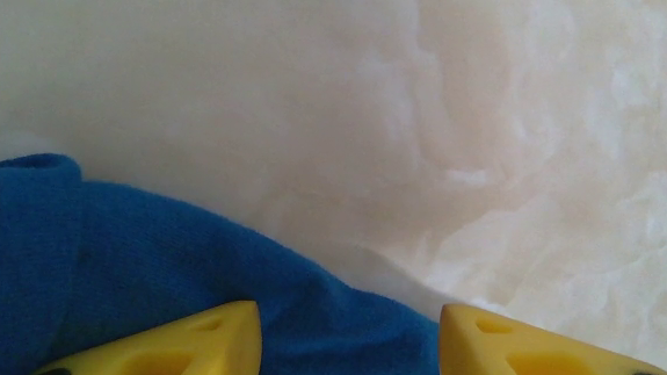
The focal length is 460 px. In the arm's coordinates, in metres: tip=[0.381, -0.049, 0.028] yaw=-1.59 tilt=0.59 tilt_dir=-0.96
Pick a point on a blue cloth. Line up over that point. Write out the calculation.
Blue cloth: at (92, 265)
Going straight down, the gripper lands at: (331, 309)
Error right in the image: about -0.046 m
Error up in the image: about 0.018 m
Image right, in the arm's axes = (cos(yaw), sin(yaw)) = (cos(-1.59), sin(-1.59)) = (-0.019, -1.000)
Image up, in the arm's axes = (-sin(yaw), cos(yaw)) = (1.000, -0.019)
Move = error right * image right + error up * image up = -0.046 * (-0.019, -1.000) + 0.018 * (1.000, -0.019) = (0.019, 0.046) m
Target = tip + move = (0.381, -0.049) + (0.019, 0.046) = (0.400, -0.003) m
Distance to move = sqrt(0.019^2 + 0.046^2) = 0.050 m
Lined up already (within 0.02 m)? 0.050 >= 0.02, so no
